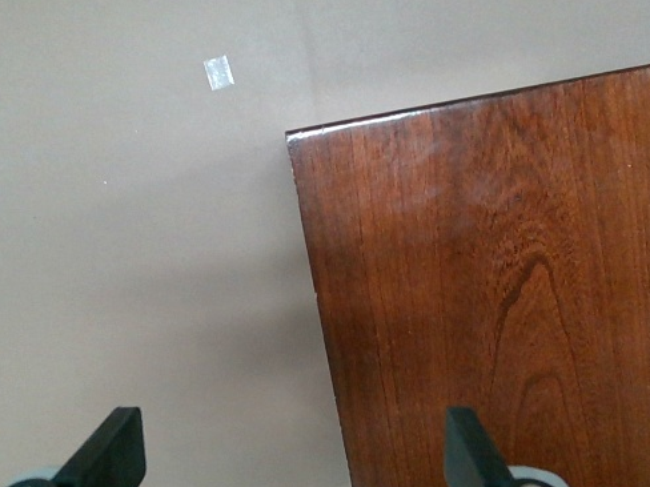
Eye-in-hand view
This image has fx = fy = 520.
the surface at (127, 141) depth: 52.8 centimetres
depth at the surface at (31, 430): 58.0 centimetres
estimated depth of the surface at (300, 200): 34.4 centimetres
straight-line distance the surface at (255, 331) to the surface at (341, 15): 34.6 centimetres
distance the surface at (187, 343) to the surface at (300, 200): 30.3 centimetres
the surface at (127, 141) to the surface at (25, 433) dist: 36.2 centimetres
